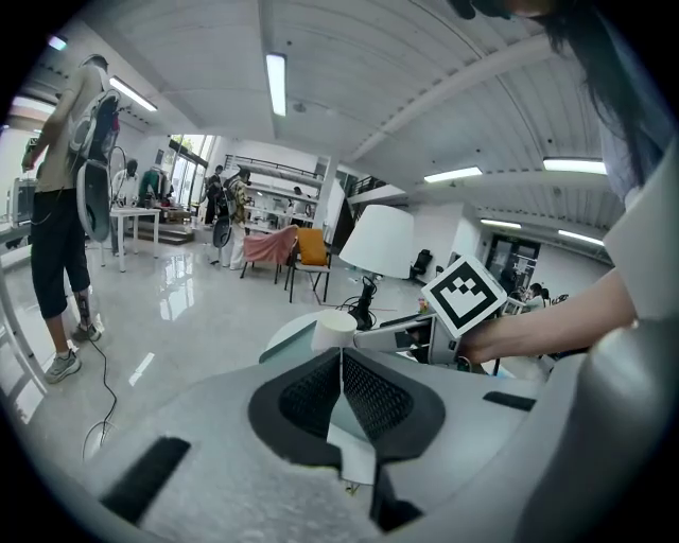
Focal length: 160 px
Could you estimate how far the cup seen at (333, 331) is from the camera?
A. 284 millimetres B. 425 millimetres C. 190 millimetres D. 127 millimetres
A.
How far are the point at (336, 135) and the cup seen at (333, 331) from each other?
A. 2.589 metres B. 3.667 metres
B.
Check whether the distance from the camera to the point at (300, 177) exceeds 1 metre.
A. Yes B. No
A.
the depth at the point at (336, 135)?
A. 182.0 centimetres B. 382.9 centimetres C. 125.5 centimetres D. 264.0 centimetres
D.
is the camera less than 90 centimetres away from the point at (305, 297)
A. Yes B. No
B.
